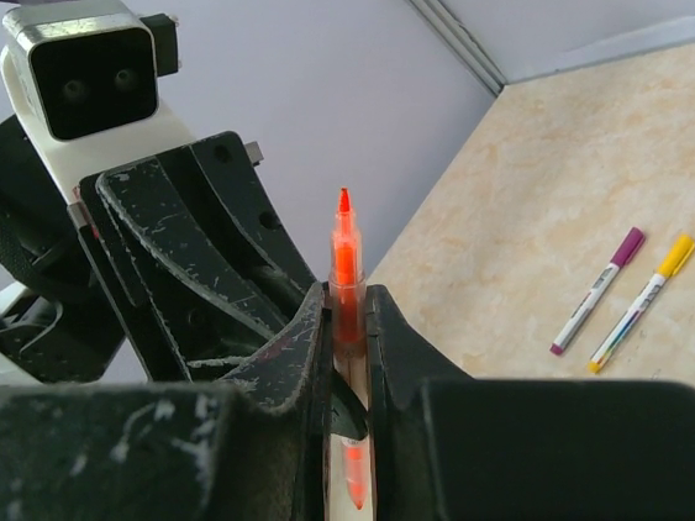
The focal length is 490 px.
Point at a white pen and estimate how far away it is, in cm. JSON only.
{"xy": [635, 237], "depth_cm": 44.5}
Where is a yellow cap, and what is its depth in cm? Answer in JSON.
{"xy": [684, 246], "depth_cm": 40.2}
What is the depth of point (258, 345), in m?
0.162
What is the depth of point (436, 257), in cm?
69.9
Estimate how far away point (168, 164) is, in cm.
17.9
